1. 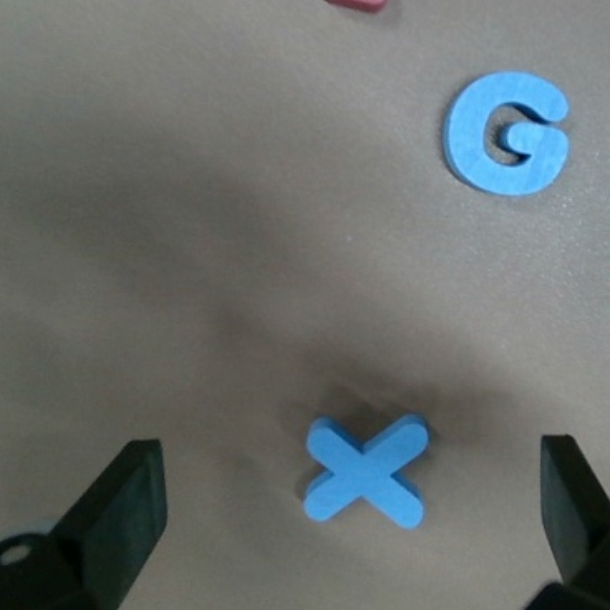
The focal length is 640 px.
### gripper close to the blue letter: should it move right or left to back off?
left

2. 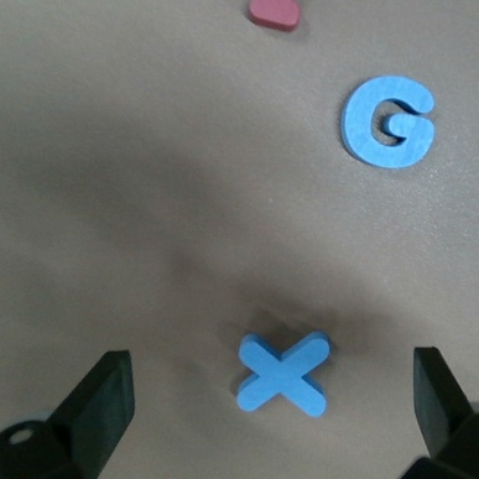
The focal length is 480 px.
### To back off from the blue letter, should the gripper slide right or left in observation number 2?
left

